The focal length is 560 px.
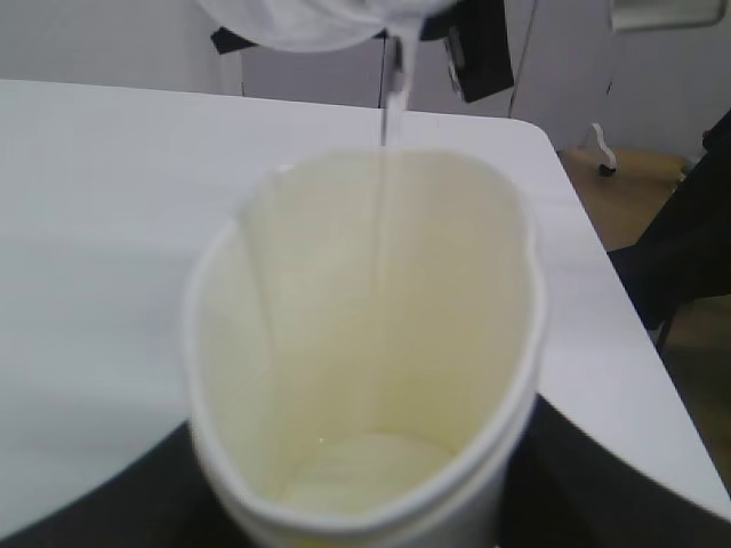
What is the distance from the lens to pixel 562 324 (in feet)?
0.919

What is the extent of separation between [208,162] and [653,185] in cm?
161.6

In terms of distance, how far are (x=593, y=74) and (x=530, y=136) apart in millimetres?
1300

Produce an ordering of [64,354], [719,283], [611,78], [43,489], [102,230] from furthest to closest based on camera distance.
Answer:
[611,78], [719,283], [102,230], [64,354], [43,489]

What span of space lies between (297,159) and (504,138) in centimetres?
16.9

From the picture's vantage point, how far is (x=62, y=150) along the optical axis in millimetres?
388

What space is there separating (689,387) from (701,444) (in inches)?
39.70

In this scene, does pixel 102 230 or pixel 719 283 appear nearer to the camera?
pixel 102 230

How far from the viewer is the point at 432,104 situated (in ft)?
4.923

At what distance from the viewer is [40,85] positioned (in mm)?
471

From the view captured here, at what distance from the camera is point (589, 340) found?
0.893ft

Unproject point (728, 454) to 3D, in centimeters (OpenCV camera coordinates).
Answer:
(62.2, 34.3, 97.2)

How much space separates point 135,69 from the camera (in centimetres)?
93.1

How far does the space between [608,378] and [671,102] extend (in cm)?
172.6

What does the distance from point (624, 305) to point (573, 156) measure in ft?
5.243

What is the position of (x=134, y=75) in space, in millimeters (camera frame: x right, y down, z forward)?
(-380, -295, 930)

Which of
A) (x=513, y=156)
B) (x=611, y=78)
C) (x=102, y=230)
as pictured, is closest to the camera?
(x=102, y=230)

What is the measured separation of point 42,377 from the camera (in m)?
0.234

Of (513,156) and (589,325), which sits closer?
(589,325)

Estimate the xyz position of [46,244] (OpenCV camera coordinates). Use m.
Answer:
(-0.171, -0.006, 0.303)

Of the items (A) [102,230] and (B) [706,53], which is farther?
(B) [706,53]

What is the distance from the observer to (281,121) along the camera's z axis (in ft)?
1.475

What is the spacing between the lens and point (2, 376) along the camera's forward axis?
233 mm
